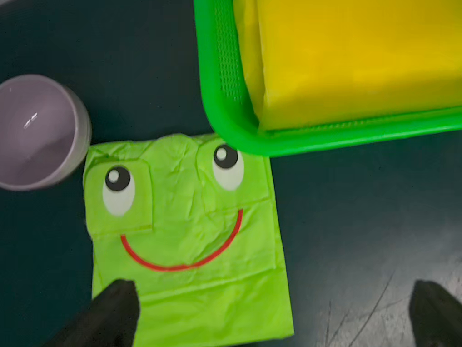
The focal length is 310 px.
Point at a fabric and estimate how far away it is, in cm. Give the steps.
Position in the image: (181, 204)
Edges: (93, 254), (279, 230)
Span in pixels = √((279 − 93)² + (254 − 230)²) = 188 px
Actual span ≈ 21.5 cm
Distance = focal length × actual span / span in pixels = 310 × 21.5 / 188 = 35.5 cm
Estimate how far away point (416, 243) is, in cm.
36.3
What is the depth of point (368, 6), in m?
0.36
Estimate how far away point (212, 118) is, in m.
0.29
